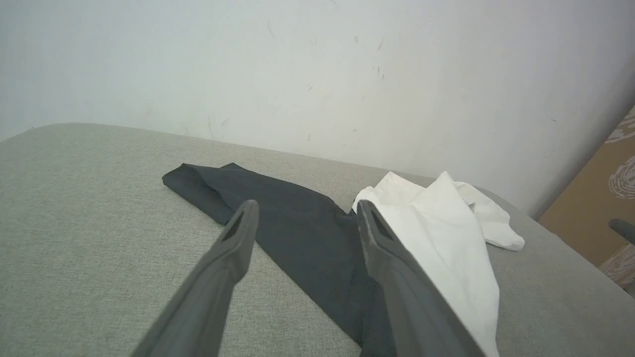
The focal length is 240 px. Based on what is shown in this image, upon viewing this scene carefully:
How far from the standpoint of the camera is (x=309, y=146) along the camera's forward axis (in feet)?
2.308

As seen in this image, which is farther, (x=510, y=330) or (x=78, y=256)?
(x=510, y=330)

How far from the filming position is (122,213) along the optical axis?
25.8cm

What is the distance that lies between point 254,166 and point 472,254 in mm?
332

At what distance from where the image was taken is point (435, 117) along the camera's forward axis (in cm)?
71.4

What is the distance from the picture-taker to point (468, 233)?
28.7cm

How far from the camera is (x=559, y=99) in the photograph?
29.19 inches

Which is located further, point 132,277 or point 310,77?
point 310,77

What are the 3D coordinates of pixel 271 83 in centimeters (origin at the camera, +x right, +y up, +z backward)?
(-10.7, 22.2, -60.0)

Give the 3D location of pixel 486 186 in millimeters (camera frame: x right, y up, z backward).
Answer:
(641, -49, -890)

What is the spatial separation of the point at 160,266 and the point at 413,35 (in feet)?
2.226

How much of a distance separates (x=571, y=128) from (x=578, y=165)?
0.711ft

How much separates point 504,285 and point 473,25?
0.611 meters

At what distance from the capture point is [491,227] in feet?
1.316

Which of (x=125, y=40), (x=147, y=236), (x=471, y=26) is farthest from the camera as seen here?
(x=471, y=26)

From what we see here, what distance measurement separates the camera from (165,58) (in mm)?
539

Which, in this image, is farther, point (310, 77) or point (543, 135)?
point (543, 135)

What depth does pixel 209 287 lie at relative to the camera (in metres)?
0.067

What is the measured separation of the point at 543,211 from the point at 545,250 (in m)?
0.838

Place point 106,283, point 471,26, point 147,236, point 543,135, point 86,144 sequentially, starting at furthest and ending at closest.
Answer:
point 543,135, point 471,26, point 86,144, point 147,236, point 106,283

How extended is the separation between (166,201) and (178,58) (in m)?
0.408

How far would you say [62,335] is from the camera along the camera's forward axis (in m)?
0.164

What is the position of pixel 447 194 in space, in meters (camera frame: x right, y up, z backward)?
(0.195, -0.031, -0.355)
